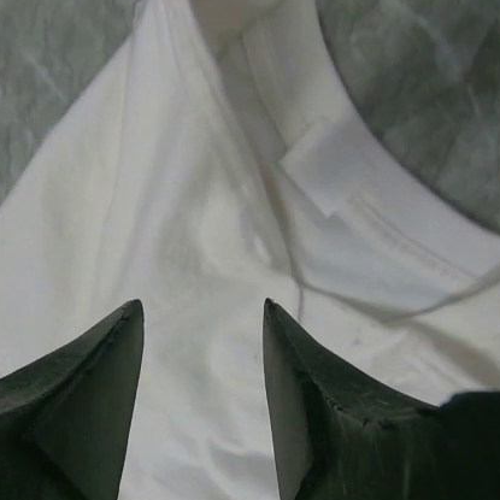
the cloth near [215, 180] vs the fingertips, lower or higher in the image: higher
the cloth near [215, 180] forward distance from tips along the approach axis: 0.078 meters
